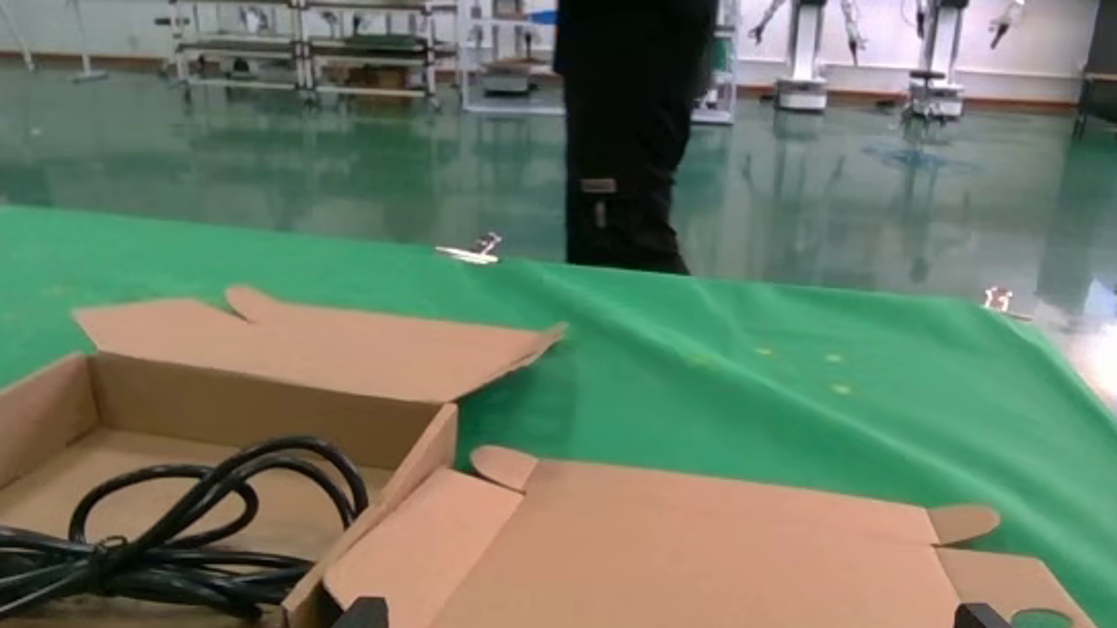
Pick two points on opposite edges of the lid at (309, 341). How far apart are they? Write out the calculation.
True span ≈ 31.6 cm
Edges: (77, 314), (522, 367)
Apparent span = √((522 - 77)² + (367 - 314)²) = 448 px
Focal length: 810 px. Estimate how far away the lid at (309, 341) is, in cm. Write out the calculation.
Depth = focal length × true span / apparent span = 810 × 31.6 / 448 = 57.1 cm
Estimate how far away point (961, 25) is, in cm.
574.3
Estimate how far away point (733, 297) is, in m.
0.812
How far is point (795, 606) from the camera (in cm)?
37.5
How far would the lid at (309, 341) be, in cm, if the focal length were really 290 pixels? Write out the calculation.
Depth = focal length × true span / apparent span = 290 × 31.6 / 448 = 20.5 cm
